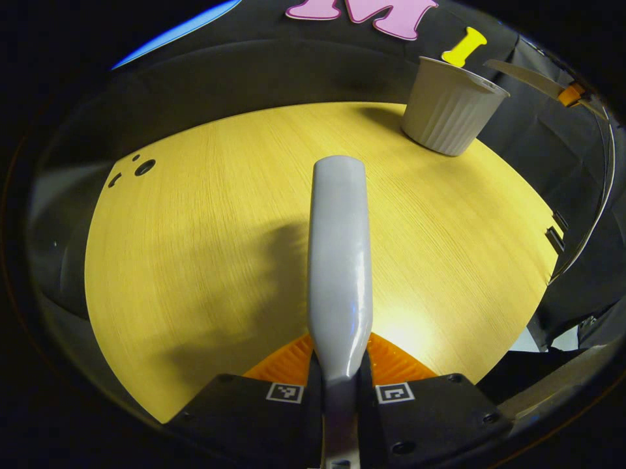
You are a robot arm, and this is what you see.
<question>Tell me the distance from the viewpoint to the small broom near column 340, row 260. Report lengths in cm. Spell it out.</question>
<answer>Ten centimetres.</answer>
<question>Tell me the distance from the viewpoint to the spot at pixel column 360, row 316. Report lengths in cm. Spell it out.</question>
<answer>Nine centimetres.</answer>
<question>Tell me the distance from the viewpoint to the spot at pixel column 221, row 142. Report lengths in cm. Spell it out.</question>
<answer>Thirty-five centimetres.</answer>
